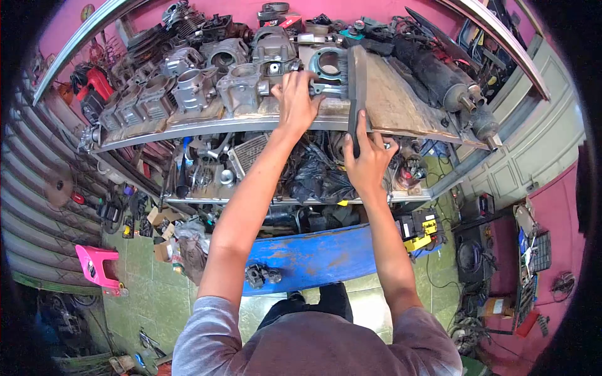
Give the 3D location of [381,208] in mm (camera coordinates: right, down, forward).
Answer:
(169, 38, 353)

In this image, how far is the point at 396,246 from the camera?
0.339 meters

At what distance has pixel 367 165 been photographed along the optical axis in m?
0.330

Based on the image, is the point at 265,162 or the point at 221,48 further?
the point at 221,48

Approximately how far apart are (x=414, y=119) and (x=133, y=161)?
122.2 cm

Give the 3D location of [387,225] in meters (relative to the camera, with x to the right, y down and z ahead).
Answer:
(0.180, 0.071, 0.348)

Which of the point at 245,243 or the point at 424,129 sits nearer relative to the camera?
the point at 245,243

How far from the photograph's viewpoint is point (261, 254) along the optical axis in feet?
2.880

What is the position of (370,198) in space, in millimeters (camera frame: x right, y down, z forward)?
(145, 20, 357)

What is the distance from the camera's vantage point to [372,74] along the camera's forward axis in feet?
1.659

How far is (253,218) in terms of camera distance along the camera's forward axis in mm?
333

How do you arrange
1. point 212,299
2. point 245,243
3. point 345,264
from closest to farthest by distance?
1. point 212,299
2. point 245,243
3. point 345,264

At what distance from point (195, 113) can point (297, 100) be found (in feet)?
0.865

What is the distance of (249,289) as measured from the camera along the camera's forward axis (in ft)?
2.459

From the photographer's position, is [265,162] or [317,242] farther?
[317,242]

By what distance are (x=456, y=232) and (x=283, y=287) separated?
1676 millimetres

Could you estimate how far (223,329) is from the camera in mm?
192

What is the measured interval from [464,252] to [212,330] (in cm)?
193.8

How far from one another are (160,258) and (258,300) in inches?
33.15

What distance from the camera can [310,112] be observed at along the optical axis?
1.214 feet

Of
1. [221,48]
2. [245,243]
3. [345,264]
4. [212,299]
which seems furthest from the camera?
[345,264]

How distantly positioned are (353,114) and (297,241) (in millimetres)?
706

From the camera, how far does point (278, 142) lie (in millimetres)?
363
